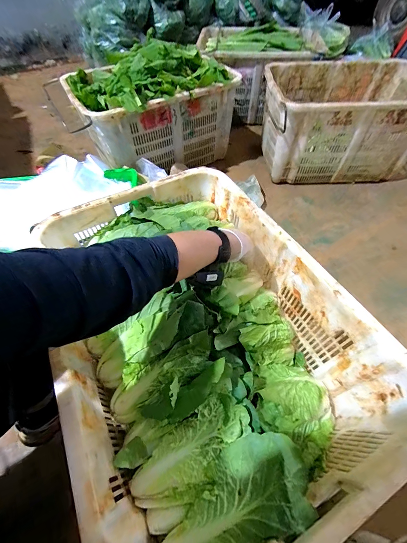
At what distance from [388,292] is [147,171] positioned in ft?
3.414

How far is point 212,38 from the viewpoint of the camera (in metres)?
1.514

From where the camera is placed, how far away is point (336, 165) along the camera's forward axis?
3.578 ft

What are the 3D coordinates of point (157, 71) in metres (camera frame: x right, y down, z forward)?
(-0.181, -0.790, 0.957)

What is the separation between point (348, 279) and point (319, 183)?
21.95 inches

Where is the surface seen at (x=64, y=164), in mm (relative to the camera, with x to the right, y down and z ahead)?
(-477, -368, 831)

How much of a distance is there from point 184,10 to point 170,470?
108.62 inches

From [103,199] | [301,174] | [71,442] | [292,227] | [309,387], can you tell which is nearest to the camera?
[71,442]

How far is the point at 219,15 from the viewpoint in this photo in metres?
1.909

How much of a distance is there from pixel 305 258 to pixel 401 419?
28.3 cm

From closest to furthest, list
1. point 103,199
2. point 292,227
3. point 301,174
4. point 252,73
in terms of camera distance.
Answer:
point 103,199
point 292,227
point 301,174
point 252,73

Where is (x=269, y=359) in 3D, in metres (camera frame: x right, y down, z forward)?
(0.145, 0.193, 0.528)

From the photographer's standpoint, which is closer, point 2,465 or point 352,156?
point 2,465

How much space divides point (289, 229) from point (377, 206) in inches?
17.46

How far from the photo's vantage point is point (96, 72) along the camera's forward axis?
113.5 cm

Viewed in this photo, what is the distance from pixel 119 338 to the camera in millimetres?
462

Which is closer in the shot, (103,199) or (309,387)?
(309,387)

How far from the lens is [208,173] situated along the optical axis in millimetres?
638

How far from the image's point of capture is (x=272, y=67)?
1151 mm

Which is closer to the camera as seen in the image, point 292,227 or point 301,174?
point 292,227

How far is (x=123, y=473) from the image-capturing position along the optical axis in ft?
1.243

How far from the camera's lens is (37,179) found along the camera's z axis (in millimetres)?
892

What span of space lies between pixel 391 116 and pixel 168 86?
862 mm
